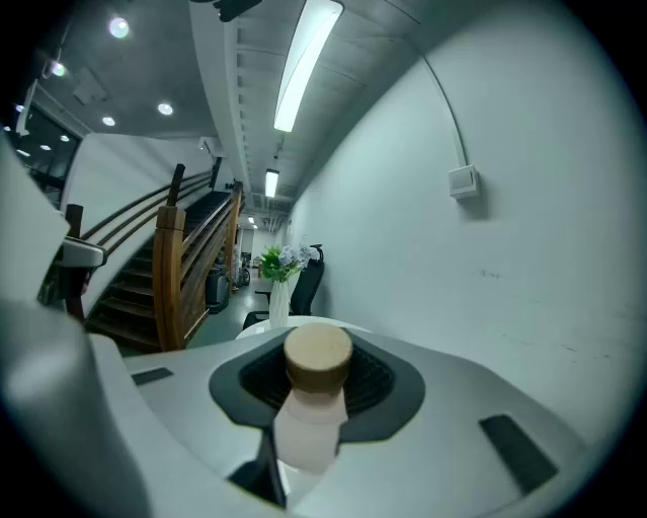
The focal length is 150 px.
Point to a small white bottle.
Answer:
(310, 420)

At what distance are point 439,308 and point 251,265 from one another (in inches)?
170.22

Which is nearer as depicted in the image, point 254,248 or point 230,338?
point 230,338

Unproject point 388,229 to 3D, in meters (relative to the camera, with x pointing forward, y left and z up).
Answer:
(0.687, -0.310, 0.140)

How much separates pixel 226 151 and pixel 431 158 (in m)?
2.52

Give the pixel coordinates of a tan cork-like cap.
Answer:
(318, 355)

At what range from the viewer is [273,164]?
7.867ft

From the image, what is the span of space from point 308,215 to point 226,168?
4070mm

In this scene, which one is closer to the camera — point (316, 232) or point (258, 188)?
point (316, 232)

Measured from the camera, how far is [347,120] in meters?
1.16

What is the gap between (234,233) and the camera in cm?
274.1

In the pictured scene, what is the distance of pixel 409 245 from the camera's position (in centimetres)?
56.7

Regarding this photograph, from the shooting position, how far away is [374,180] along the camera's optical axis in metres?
0.80

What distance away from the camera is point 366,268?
828mm

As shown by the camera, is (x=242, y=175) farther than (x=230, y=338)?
Yes

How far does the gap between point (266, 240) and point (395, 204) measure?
13.240 ft

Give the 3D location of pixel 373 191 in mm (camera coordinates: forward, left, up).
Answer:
(807, -285, 390)

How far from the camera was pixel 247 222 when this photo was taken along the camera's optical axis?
382.1 centimetres

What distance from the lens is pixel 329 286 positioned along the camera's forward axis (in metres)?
1.27
